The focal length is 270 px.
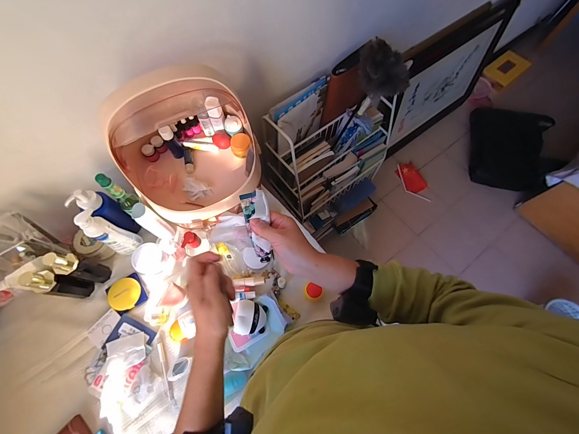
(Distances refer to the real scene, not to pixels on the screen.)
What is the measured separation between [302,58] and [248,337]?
82.6cm

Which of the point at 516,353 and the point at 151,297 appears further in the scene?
the point at 151,297

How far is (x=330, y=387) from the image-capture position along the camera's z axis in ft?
0.906

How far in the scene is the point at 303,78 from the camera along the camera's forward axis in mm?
900

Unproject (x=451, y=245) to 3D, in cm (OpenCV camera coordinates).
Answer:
(95.3, 16.7, 158.9)

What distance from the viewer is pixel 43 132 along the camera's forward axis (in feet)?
1.754

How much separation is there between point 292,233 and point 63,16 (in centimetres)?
50.8

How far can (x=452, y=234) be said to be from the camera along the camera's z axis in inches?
64.40

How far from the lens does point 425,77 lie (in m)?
1.340

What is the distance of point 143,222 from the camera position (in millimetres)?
631

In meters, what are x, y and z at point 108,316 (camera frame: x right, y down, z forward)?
(-0.447, 0.245, 0.664)

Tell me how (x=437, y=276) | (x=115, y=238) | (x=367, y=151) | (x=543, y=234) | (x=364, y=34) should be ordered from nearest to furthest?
(x=437, y=276)
(x=115, y=238)
(x=364, y=34)
(x=367, y=151)
(x=543, y=234)

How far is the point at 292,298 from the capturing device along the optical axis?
27.48 inches

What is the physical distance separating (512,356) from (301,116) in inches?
31.21

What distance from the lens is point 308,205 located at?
3.544 ft

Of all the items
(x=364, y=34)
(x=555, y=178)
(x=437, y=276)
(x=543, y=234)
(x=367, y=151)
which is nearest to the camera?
(x=437, y=276)

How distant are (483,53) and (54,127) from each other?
6.677 ft

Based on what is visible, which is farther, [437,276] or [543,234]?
[543,234]

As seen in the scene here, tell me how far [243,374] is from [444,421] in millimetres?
503

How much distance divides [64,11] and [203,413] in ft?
2.077

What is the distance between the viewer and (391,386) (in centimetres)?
24.6

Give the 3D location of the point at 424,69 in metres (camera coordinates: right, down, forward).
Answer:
(0.644, -0.704, 1.283)

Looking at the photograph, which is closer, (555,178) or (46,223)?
(46,223)
